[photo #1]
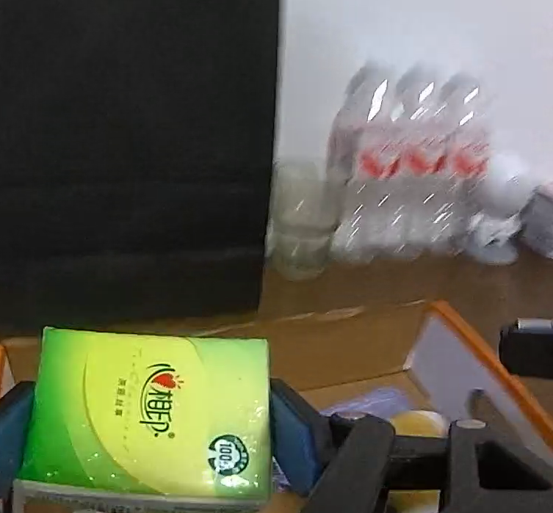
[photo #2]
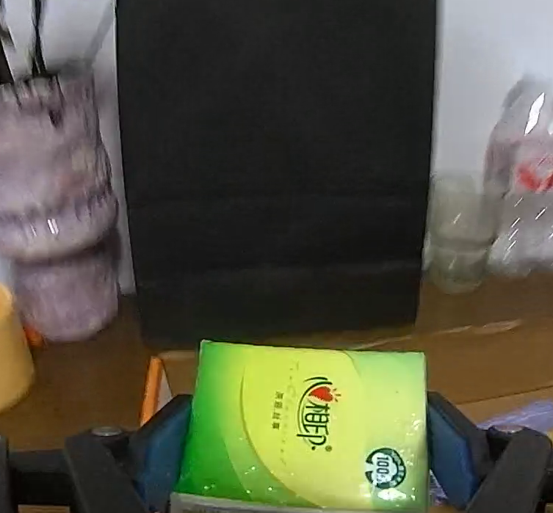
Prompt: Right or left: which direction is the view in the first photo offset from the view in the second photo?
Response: right

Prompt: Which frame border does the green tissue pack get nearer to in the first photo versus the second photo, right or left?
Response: left

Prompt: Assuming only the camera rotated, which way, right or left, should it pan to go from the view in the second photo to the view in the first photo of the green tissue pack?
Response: right

